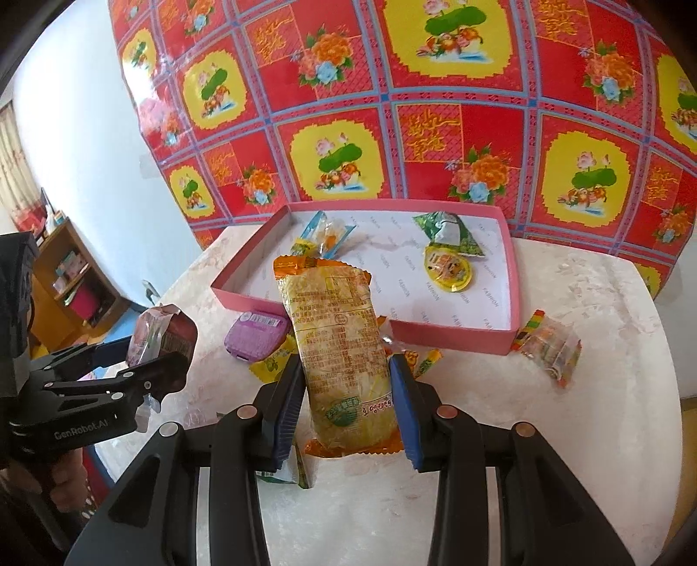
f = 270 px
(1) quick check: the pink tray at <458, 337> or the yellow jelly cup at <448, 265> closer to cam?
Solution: pink tray
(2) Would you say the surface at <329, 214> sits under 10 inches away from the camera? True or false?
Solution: false
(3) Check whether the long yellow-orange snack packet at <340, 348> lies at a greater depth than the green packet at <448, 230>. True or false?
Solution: false
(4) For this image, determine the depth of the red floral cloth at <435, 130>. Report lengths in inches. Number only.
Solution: 8.8
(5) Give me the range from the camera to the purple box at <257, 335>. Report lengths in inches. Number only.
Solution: 8.5
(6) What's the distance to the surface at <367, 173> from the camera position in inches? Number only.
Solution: 11.4
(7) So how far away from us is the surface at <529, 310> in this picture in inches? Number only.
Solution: 7.6
